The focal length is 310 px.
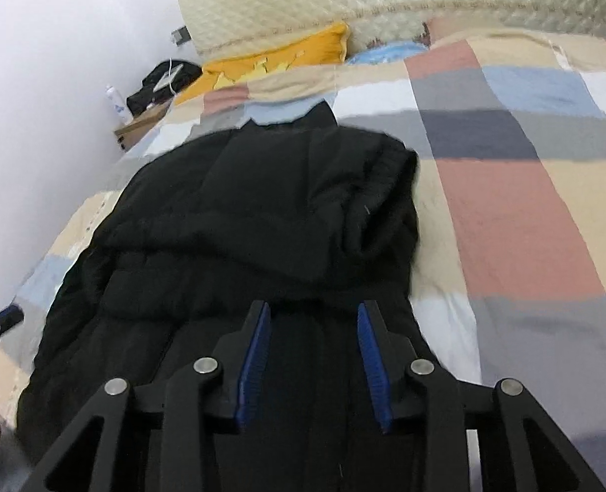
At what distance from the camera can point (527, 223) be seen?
0.990ft

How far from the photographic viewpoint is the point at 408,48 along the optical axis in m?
0.724

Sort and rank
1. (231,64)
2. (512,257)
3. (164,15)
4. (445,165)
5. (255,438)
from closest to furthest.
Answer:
(255,438) < (512,257) < (445,165) < (231,64) < (164,15)

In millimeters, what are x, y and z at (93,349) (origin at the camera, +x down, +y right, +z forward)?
(141, -280, 323)

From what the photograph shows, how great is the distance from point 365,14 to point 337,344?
101.7 cm

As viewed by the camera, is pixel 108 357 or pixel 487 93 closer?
pixel 108 357

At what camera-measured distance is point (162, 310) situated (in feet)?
1.007

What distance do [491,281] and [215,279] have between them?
11.04 inches

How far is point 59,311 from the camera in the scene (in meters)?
0.383

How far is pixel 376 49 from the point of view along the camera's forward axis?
78.3 centimetres

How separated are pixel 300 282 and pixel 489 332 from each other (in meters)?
0.182

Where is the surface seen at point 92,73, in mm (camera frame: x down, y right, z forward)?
(-831, -1062, 1069)

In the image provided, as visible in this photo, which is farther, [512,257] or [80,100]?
[80,100]

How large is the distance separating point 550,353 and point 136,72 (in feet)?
6.243

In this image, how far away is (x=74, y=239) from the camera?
26.36 inches

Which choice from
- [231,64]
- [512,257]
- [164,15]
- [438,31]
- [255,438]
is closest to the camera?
[255,438]

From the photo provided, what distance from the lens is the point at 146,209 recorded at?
334 mm

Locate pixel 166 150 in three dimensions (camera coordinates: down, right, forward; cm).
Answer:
(-27.4, -40.0, 80.1)

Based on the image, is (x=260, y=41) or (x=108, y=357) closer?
(x=108, y=357)

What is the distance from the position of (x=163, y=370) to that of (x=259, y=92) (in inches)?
29.36

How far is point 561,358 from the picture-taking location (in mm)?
191

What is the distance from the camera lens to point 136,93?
1262mm

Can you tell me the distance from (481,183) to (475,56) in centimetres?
41.1
